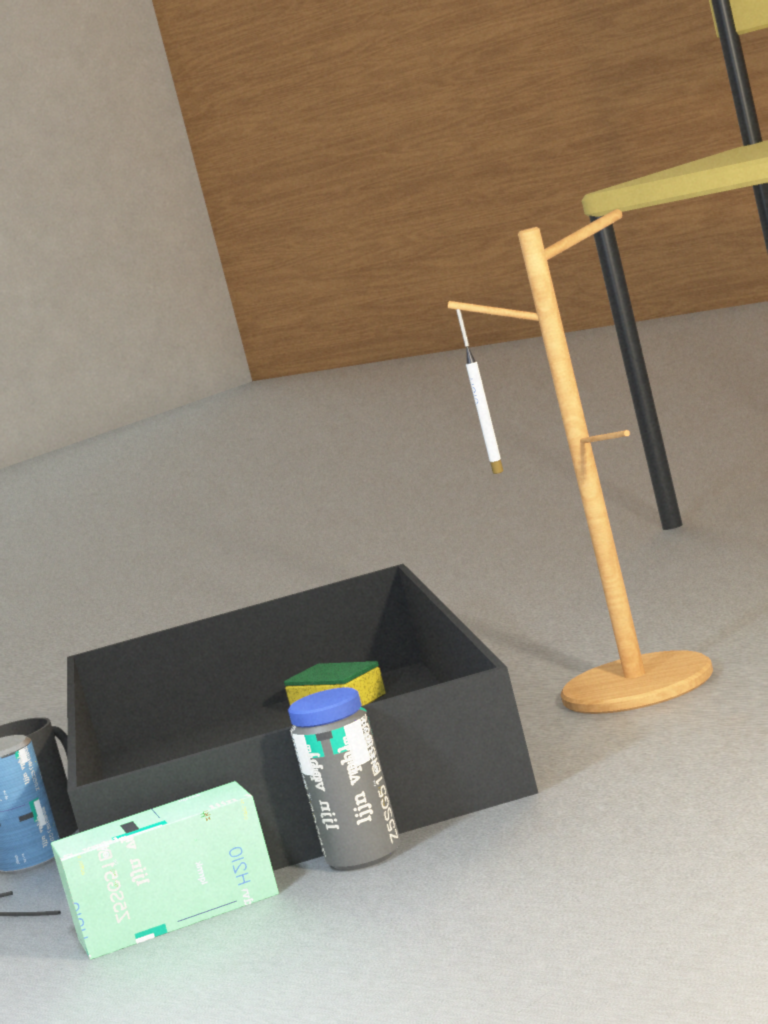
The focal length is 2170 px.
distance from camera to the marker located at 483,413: 2.17 meters
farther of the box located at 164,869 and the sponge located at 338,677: The sponge
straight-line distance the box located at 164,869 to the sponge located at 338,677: 0.59 meters
